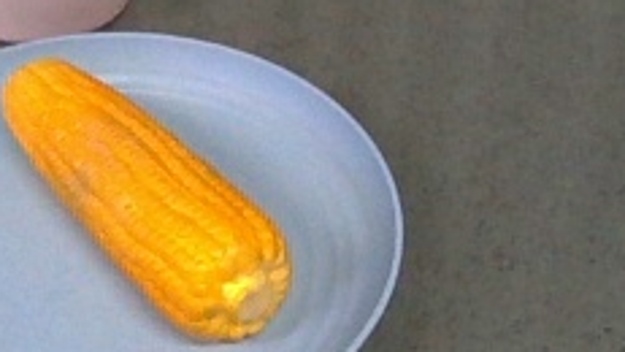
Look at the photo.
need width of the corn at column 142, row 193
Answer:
Roughly 0.049 m
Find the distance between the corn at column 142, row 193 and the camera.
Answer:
Roughly 0.388 m
